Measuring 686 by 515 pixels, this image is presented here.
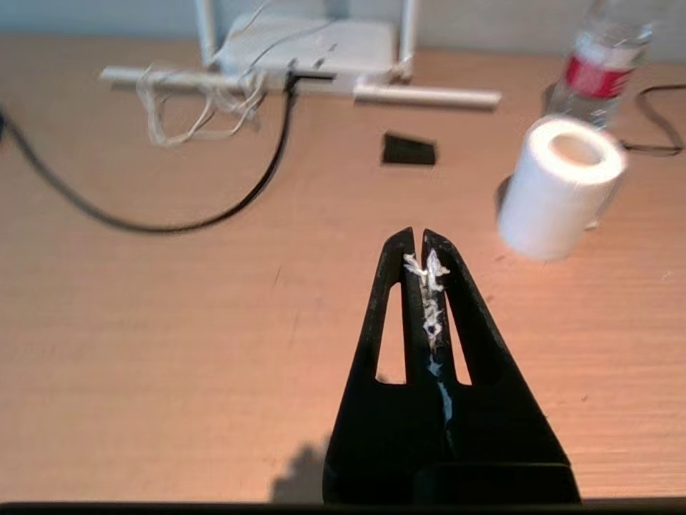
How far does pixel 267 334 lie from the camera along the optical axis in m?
0.36

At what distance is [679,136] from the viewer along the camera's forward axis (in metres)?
0.50

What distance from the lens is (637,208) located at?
1.427 feet

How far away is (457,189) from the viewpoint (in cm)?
44.7

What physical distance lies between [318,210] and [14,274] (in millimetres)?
251

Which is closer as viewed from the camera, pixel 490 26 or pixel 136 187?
pixel 136 187

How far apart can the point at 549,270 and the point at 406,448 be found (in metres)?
0.37

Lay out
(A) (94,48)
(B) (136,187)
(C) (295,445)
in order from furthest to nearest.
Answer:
(A) (94,48)
(B) (136,187)
(C) (295,445)

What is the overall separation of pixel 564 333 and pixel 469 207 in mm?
145

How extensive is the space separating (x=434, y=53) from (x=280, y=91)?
211 millimetres

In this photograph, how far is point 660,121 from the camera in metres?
0.51

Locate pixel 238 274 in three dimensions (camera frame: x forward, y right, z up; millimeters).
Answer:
(390, -85, -14)

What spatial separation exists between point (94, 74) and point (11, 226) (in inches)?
8.60

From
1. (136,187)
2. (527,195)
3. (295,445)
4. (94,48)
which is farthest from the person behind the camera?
(94,48)

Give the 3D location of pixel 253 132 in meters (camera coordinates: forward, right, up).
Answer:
(0.489, -0.092, 0.129)

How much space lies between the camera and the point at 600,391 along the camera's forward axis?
0.33 meters

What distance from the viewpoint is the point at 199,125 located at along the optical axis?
49.5 centimetres

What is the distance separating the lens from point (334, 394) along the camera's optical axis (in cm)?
33.0

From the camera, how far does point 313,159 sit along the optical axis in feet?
1.54

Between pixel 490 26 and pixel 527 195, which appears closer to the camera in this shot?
pixel 527 195

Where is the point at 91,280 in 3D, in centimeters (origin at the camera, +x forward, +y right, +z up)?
(38.6, -20.1, -1.8)

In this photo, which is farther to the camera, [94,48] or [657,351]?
[94,48]

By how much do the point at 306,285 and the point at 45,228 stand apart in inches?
9.18
